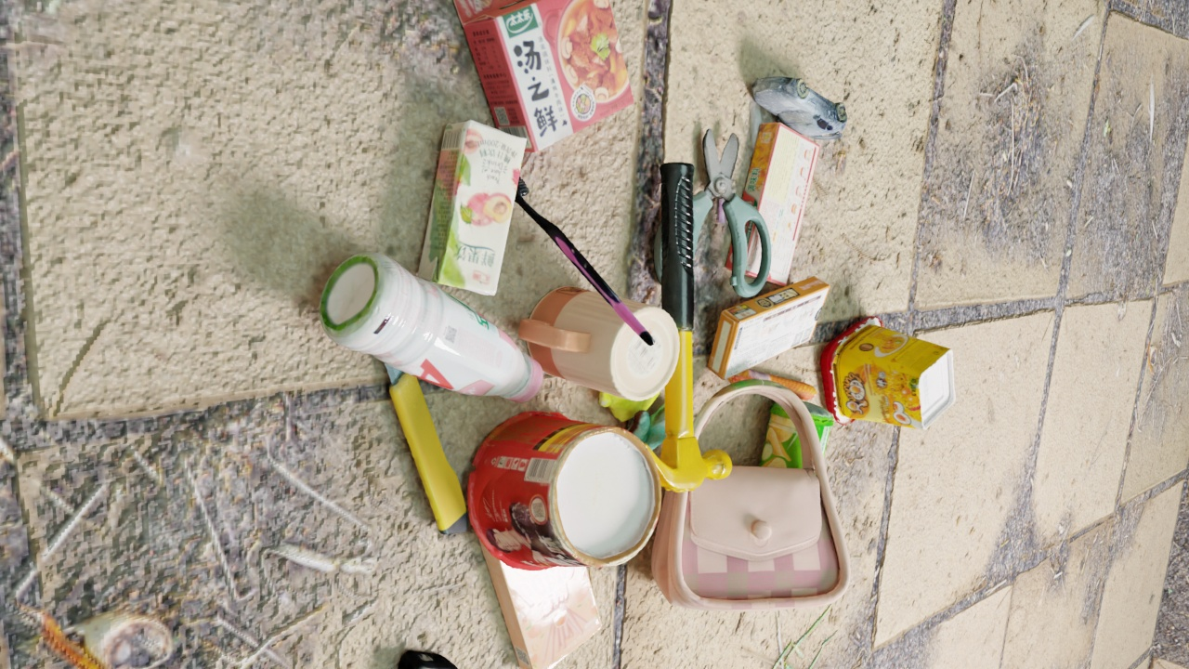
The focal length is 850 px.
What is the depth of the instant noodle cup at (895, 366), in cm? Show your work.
Opposite edges: (821, 372), (953, 372)
Actual size ≈ 15.8 cm
Size in pixels = 953 - 821 = 132 px
Depth = focal length · actual size / size in pixels = 850 · 15.8 / 132 = 101.7 cm
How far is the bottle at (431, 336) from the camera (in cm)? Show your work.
Opposite edges: (326, 282), (540, 389)
Actual size ≈ 17.9 cm
Size in pixels = √((540 - 326)² + (389 - 282)²) = 239 px
Depth = focal length · actual size / size in pixels = 850 · 17.9 / 239 = 63.7 cm
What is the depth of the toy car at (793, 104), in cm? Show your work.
Opposite edges: (756, 81), (842, 132)
Actual size ≈ 10.2 cm
Size in pixels = √((842 - 756)² + (132 - 81)²) = 100 px
Depth = focal length · actual size / size in pixels = 850 · 10.2 / 100 = 86.7 cm
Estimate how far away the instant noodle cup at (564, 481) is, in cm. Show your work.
Opposite edges: (466, 491), (661, 491)
Actual size ≈ 15.9 cm
Size in pixels = 661 - 466 = 195 px
Depth = focal length · actual size / size in pixels = 850 · 15.9 / 195 = 69.3 cm
